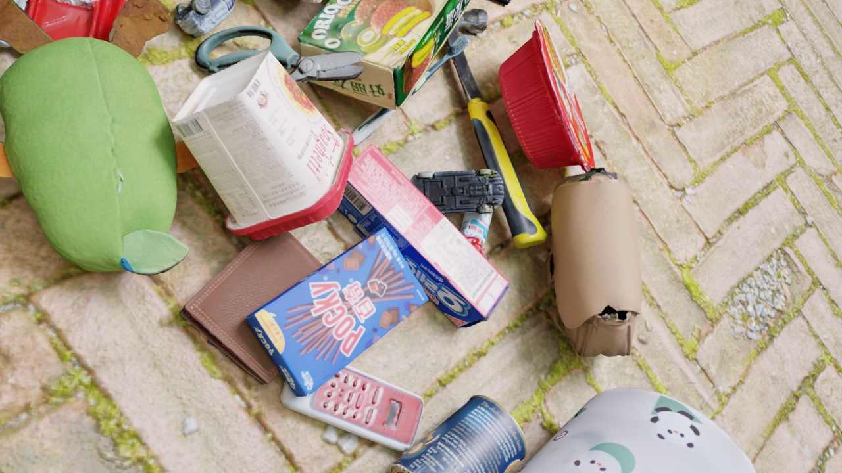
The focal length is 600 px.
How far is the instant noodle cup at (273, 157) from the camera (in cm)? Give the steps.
Edge pixels: (226, 68), (311, 224)
Actual size ≈ 15.2 cm
Apparent size = √((311 - 226)² + (224 - 68)²) = 178 px
Distance from the camera = focal length · actual size / apparent size = 600 · 15.2 / 178 = 51.2 cm
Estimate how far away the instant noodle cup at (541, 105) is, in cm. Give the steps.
Edge pixels: (534, 22), (591, 169)
Actual size ≈ 18.8 cm
Apparent size = √((591 - 534)² + (169 - 22)²) = 158 px
Distance from the camera = focal length · actual size / apparent size = 600 · 18.8 / 158 = 71.4 cm
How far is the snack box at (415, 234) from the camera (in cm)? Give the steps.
Edge pixels: (349, 172), (492, 311)
Actual size ≈ 20.6 cm
Apparent size = √((492 - 349)² + (311 - 172)²) = 199 px
Distance from the camera = focal length · actual size / apparent size = 600 · 20.6 / 199 = 62.1 cm
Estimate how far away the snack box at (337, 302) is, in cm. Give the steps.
Edge pixels: (272, 359), (410, 268)
Actual size ≈ 15.2 cm
Apparent size = √((410 - 272)² + (359 - 268)²) = 165 px
Distance from the camera = focal length · actual size / apparent size = 600 · 15.2 / 165 = 55.3 cm
